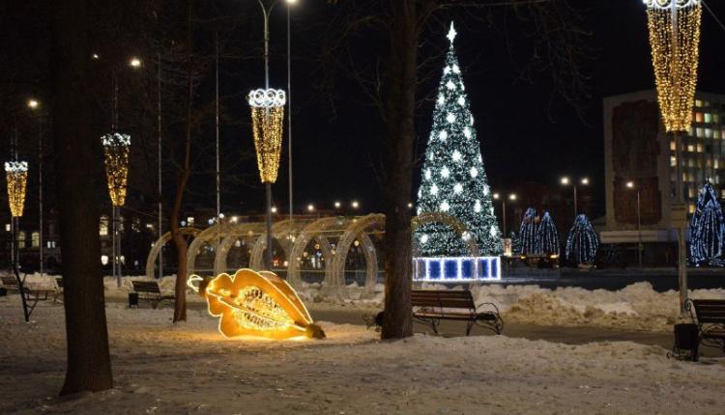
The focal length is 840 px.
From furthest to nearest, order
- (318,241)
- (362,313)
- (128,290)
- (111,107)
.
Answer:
(128,290) > (318,241) > (362,313) > (111,107)

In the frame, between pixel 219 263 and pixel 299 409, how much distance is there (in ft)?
98.0

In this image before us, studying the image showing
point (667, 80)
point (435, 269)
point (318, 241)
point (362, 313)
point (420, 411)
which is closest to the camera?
point (420, 411)

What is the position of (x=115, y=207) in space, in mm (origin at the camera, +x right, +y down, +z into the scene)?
(-10133, 20, 34656)

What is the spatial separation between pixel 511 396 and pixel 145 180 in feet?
61.8

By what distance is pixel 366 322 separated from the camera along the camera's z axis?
64.0ft

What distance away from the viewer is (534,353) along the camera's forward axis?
43.6ft

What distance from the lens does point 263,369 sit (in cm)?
1166

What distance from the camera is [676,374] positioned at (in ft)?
36.6

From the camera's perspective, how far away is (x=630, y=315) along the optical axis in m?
21.3

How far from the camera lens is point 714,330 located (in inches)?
546

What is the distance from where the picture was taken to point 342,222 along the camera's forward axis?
31844 mm

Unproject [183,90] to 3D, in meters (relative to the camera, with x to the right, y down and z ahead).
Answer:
(-4.53, -2.97, 21.33)

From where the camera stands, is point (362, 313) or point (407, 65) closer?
point (407, 65)

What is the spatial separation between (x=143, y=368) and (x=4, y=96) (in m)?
4.58

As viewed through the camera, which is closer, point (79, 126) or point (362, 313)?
point (79, 126)

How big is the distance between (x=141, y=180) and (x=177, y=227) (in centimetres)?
577

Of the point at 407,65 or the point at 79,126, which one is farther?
the point at 407,65

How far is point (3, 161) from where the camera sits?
17.8 m

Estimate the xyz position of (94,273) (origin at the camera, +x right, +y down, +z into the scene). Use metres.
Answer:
(-3.01, 0.74, 9.48)

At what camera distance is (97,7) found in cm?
1113

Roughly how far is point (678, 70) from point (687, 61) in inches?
12.8

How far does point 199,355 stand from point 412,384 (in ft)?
16.3
